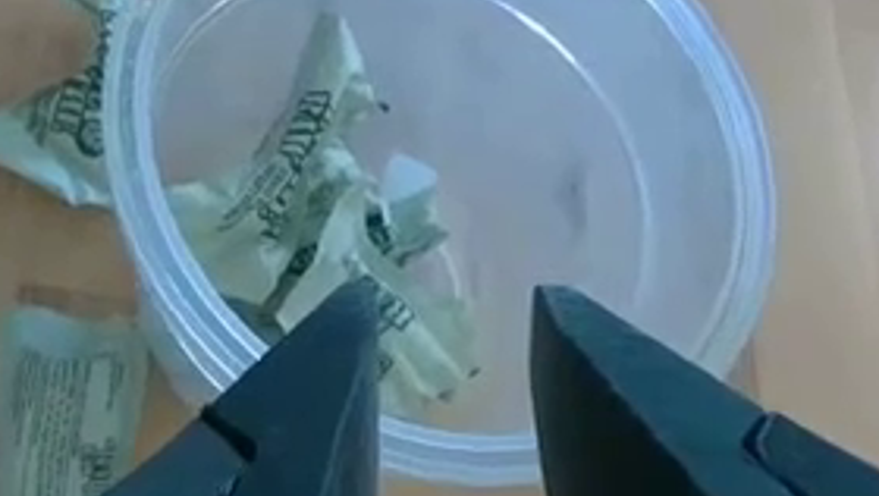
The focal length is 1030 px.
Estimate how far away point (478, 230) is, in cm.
22.9
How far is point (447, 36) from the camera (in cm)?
20.3
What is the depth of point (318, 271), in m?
0.19
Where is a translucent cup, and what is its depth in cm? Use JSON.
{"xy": [557, 76], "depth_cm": 20.0}
